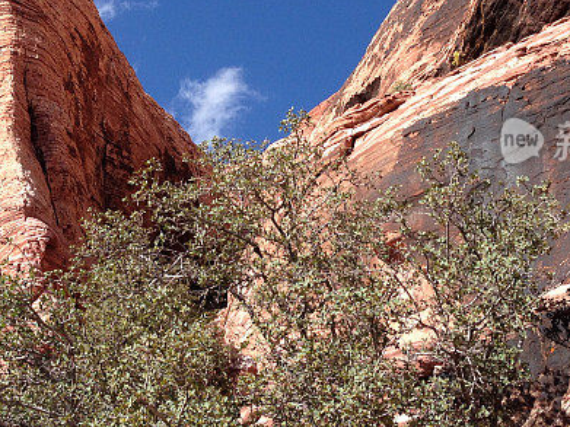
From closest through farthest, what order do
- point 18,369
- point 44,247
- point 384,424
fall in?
point 384,424 < point 18,369 < point 44,247

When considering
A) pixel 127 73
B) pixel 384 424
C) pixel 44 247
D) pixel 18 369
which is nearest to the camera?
pixel 384 424

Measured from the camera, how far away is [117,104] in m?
33.0

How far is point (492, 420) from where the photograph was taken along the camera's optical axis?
33.6ft

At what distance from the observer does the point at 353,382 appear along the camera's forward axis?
9.26 metres

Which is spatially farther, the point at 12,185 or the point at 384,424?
the point at 12,185

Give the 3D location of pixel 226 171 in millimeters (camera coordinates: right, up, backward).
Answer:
(-975, 712, -13113)

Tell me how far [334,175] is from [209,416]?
27.2 ft

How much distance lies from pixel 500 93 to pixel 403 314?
6.61 meters

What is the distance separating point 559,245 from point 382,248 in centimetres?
275

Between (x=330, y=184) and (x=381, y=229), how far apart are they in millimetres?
4062

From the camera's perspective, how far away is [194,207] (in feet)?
44.8

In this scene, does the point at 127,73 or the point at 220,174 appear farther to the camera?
the point at 127,73

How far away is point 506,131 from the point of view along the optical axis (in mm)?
14952

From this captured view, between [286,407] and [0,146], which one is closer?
[286,407]

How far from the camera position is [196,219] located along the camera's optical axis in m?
13.3

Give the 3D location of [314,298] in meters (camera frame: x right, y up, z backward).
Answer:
(0.40, -1.18, -11.41)

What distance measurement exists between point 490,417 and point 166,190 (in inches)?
255

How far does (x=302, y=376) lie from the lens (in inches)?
384

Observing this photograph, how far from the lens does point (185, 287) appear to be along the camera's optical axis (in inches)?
525

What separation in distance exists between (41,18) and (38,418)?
70.1 ft

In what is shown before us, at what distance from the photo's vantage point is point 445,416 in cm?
975

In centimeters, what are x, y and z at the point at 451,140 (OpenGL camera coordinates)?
(326, 146, -1574)
